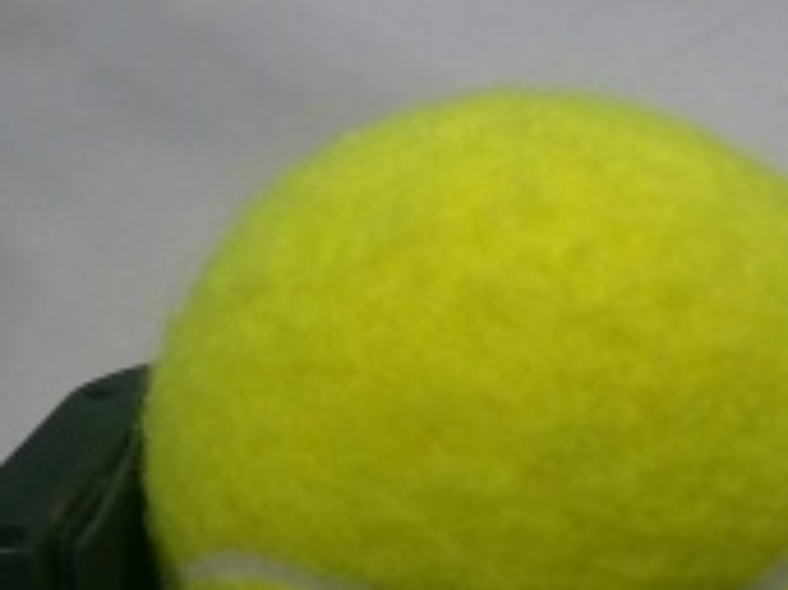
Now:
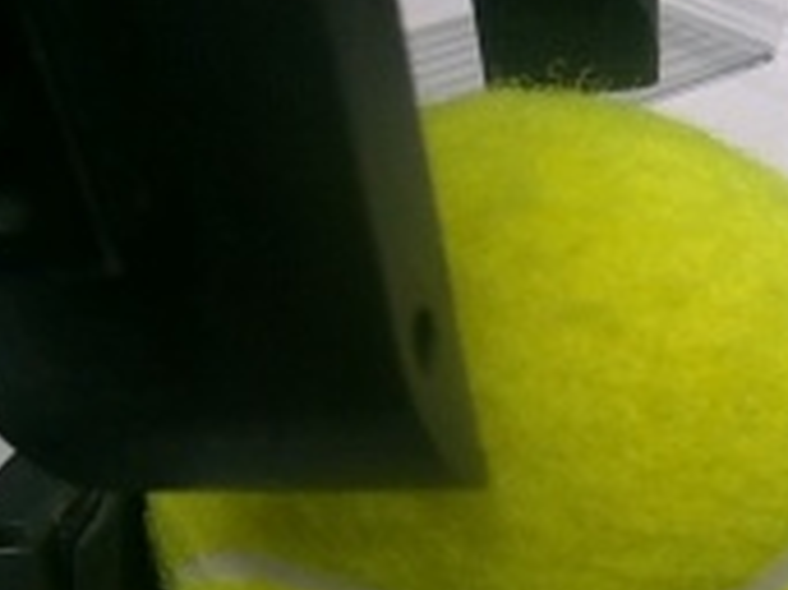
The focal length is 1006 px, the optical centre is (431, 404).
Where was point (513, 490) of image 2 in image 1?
moved
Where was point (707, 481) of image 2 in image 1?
moved
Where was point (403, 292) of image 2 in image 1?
moved
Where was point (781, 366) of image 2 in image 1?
moved
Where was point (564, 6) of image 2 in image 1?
out of view
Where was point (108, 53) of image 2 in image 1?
out of view
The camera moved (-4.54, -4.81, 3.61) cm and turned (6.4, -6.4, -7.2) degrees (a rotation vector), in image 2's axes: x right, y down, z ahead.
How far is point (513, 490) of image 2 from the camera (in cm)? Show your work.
In image 1: it moved, so can't triangulate
Depth by eye ≈ 5.0 cm
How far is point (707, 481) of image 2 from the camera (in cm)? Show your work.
In image 1: it moved, so can't triangulate
Depth by eye ≈ 5.1 cm
